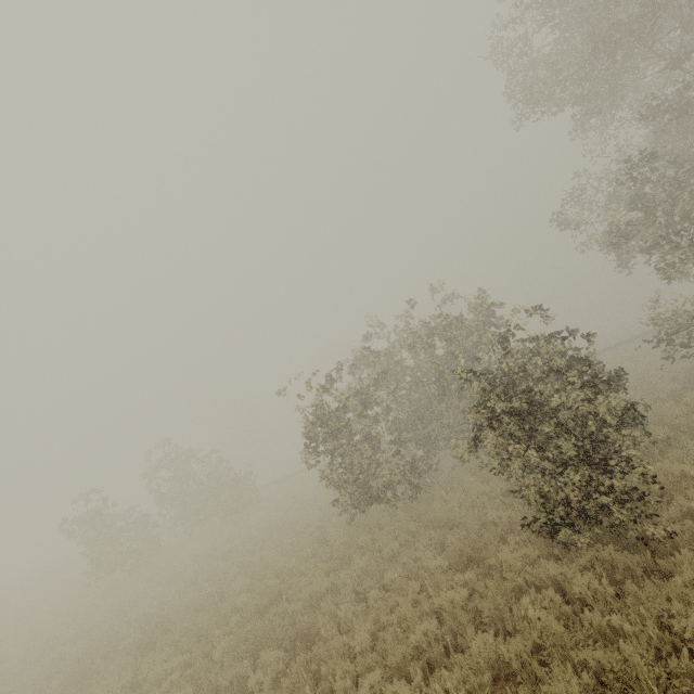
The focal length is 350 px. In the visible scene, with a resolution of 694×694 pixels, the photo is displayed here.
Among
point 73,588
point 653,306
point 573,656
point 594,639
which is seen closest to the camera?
point 573,656

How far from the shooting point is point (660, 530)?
5.35 metres

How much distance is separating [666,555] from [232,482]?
77.9ft

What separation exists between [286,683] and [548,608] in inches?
182

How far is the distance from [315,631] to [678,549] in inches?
267

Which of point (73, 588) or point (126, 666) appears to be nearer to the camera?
point (126, 666)

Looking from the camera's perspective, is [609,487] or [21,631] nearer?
[609,487]

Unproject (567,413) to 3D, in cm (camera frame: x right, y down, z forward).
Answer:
(404, 122, 636)

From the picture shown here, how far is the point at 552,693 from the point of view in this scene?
3.99 m

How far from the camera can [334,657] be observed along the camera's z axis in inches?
248

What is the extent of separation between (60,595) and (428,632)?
100 ft

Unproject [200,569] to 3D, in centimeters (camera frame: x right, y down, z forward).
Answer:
(-666, 1010, 1573)

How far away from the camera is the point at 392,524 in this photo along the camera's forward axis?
1194cm

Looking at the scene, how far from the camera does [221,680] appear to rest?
723 cm

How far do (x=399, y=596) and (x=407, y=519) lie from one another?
145 inches

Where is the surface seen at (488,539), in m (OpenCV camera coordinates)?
(3.32, 4.52, 8.15)

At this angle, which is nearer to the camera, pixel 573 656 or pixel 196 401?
pixel 573 656

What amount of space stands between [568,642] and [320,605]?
5.35 meters

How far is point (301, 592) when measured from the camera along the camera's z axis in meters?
9.41

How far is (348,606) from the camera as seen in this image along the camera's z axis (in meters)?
7.45

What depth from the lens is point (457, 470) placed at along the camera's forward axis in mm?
14695

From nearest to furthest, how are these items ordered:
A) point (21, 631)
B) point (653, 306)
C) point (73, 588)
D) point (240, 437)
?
point (653, 306) < point (21, 631) < point (73, 588) < point (240, 437)
